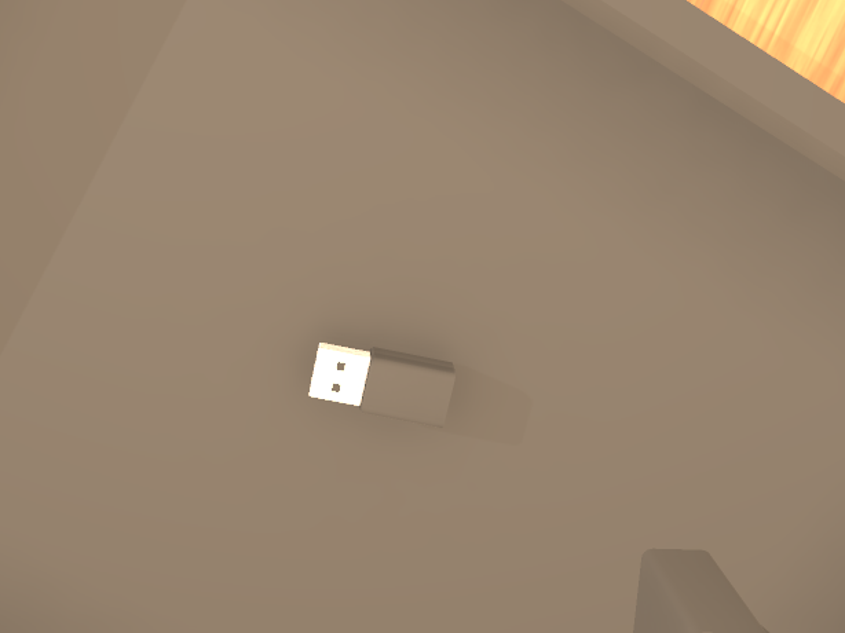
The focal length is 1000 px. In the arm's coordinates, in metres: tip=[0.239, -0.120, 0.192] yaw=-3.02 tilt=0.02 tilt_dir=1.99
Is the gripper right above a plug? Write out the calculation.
Plug: at (384, 383)
Where the gripper would land: (293, 324)
Error right in the picture ≈ 0.021 m
Error up in the picture ≈ -0.010 m
Picture right, in the arm's axes = (cos(yaw), sin(yaw)) = (cos(-3.02), sin(-3.02)) = (-0.993, -0.121)
Picture up, in the arm's axes = (-sin(yaw), cos(yaw)) = (0.121, -0.993)
Move = error right * picture right + error up * picture up = 0.021 * (-0.993, -0.121) + (-0.010) * (0.121, -0.993) = (-0.022, 0.007) m
Goal = tip + move = (0.239, -0.120) + (-0.022, 0.007) = (0.217, -0.113) m
Length of the move = sqrt((-0.022)^2 + 0.007^2) = 0.023 m
Lined up (within 0.02 m)? 0.023 >= 0.02, so no
